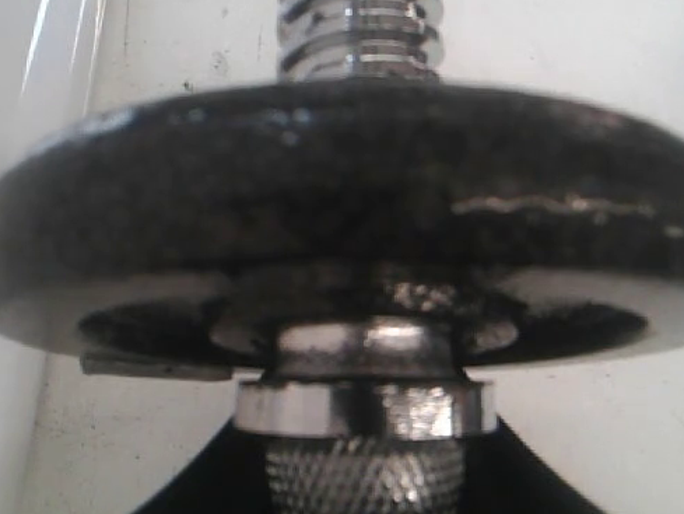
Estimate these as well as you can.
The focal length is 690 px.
Query: distance from camera to the point at (x=665, y=398), in cm? Spell it out.
Result: twenty centimetres
Query: distance from camera to the point at (x=41, y=447), in cm? Spell it out.
Result: sixteen centimetres
Query: distance from camera to the point at (x=112, y=420), in cm? Spell it out.
Result: seventeen centimetres
Query: distance from camera to the point at (x=311, y=415), in cm? Spell it out.
Result: seven centimetres
